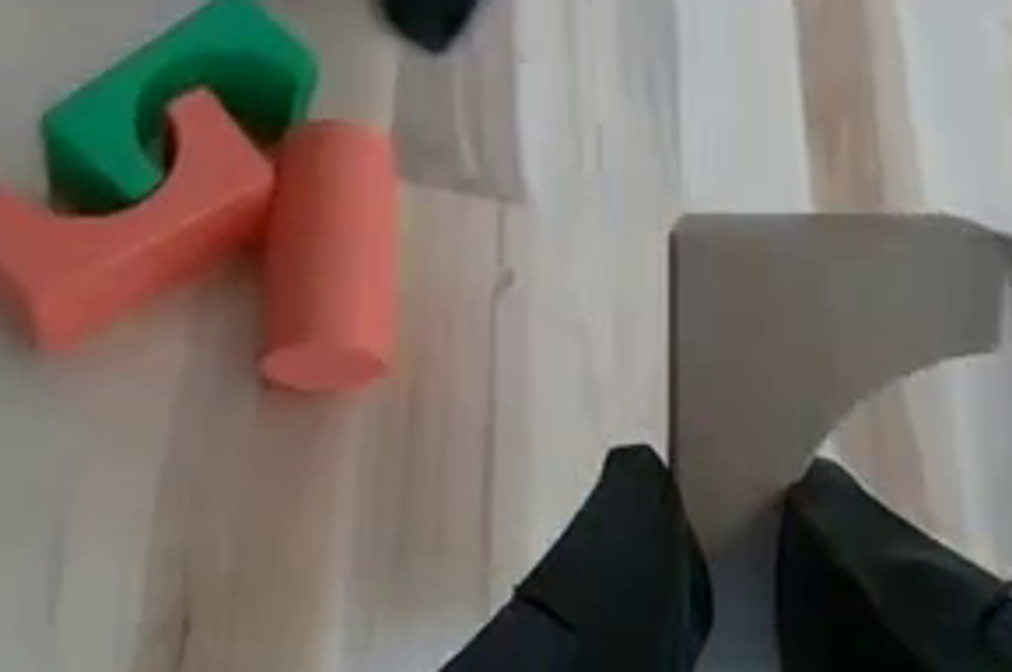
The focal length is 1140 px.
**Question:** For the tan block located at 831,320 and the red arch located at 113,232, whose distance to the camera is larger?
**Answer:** red arch

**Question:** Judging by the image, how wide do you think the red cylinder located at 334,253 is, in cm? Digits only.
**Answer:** 3.1

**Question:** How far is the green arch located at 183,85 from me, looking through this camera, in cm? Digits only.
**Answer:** 27.2

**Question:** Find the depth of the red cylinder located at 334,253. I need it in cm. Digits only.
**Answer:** 26.4

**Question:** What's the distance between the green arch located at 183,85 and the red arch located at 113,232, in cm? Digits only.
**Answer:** 4.6

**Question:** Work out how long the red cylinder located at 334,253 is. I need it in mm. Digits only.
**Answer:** 66

